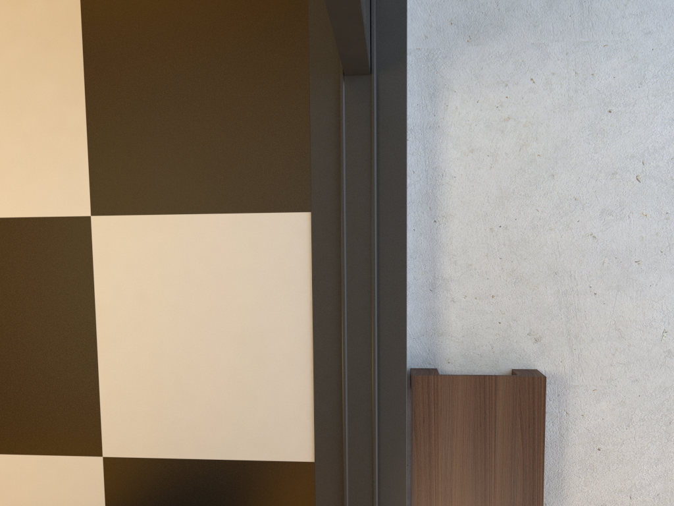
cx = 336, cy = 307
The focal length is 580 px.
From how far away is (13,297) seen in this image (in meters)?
1.60

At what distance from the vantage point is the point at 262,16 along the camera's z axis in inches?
57.6

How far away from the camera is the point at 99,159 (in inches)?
60.6

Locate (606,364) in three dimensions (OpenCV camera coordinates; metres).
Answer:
(0.74, 0.16, 1.59)

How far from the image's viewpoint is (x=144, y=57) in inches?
59.1

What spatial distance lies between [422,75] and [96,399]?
4.11 feet

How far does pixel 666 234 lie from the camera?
1547mm

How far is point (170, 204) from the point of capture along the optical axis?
1.53m

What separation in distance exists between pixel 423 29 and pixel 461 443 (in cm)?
111

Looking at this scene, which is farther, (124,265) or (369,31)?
(124,265)

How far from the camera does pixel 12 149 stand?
5.11ft

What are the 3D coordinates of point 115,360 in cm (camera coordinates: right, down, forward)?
(-60, 14, 159)

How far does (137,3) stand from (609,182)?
131 cm

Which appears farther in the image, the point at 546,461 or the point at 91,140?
the point at 546,461

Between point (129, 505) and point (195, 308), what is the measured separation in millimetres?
589

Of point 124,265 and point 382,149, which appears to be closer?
point 382,149

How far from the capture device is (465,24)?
1545 millimetres

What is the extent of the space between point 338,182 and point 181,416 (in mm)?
755

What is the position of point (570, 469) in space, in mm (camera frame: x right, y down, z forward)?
(656, 452, 1629)

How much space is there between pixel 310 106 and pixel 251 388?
29.4 inches

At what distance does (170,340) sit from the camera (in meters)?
1.57
